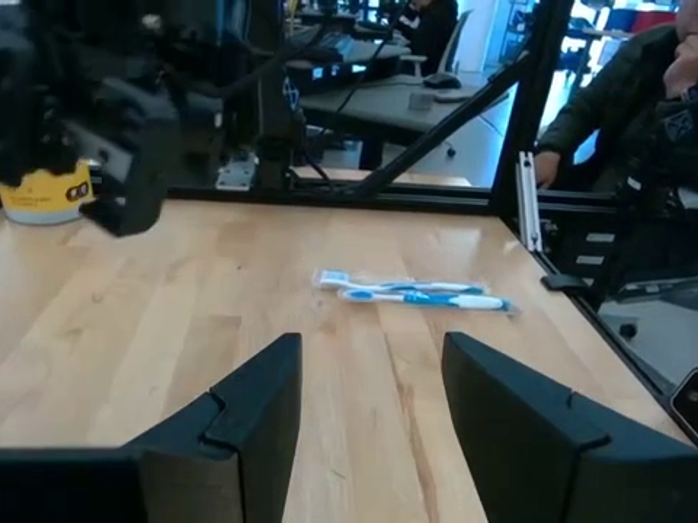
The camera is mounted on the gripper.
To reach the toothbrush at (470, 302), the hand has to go right.
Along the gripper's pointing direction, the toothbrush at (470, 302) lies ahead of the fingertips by 369 millimetres.
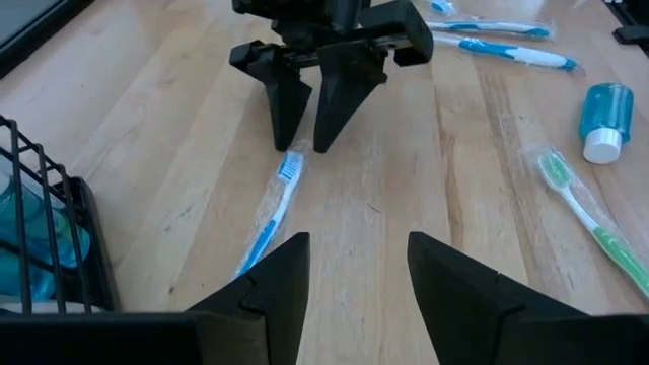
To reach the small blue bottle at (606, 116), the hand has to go right.
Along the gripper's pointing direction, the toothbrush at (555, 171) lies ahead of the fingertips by 138 millimetres.
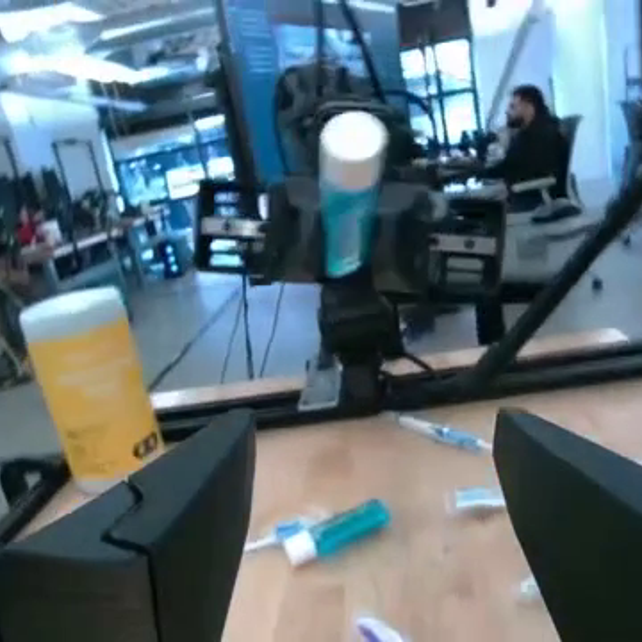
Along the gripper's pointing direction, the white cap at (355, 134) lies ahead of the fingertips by 124 millimetres.
